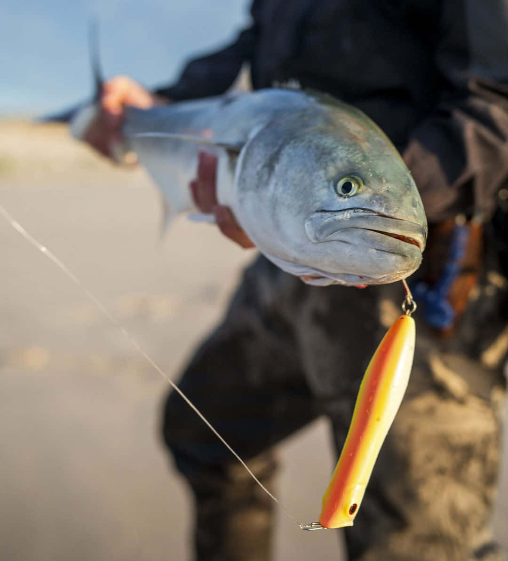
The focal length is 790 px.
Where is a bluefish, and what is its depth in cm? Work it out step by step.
Location: (287, 179)
Opposite edges: (96, 95), (424, 238)
Apparent span = √((424 - 96)² + (238 - 95)²) = 358 px
True span ≈ 27.2 cm
Depth = focal length × true span / apparent span = 790 × 27.2 / 358 = 60.0 cm
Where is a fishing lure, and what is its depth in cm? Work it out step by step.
Location: (370, 422)
Opposite edges: (331, 526), (409, 294)
Apparent span = √((409 - 331)² + (526 - 294)²) = 245 px
True span ≈ 17.0 cm
Depth = focal length × true span / apparent span = 790 × 17.0 / 245 = 54.8 cm
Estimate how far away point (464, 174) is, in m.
0.749
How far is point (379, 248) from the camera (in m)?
0.532
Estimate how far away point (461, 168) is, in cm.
75.2
